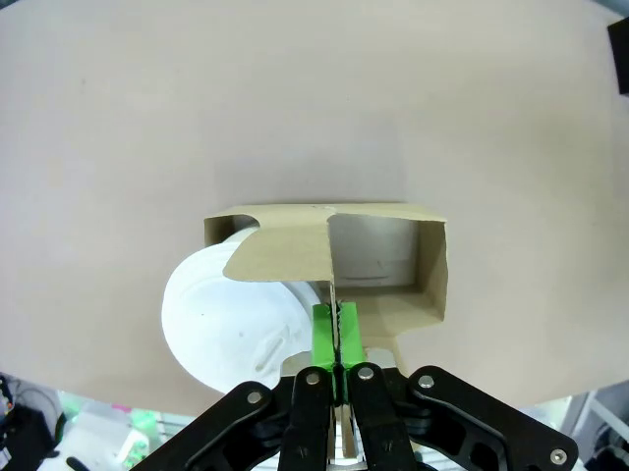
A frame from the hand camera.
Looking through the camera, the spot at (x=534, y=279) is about 15 in away.
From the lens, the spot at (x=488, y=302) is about 15 in away.
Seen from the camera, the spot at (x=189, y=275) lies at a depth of 8 in.
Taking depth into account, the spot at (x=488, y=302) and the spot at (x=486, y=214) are 4 in apart.
